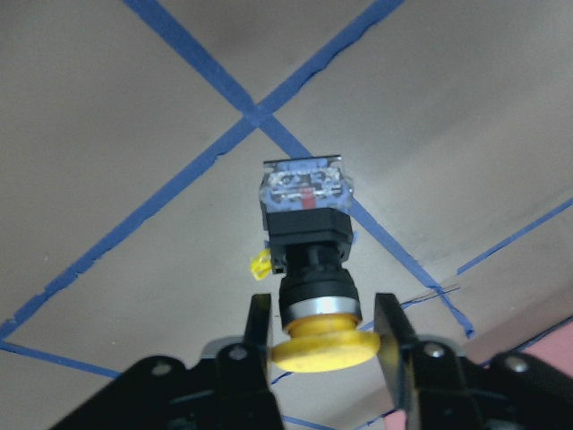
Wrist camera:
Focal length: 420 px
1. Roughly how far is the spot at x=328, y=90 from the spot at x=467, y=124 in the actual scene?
0.096 m
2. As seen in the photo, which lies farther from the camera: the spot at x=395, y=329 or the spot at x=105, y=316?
The spot at x=105, y=316
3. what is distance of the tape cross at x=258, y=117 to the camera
0.216 m
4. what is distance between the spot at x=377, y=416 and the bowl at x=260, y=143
Not visible
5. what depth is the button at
0.153 m
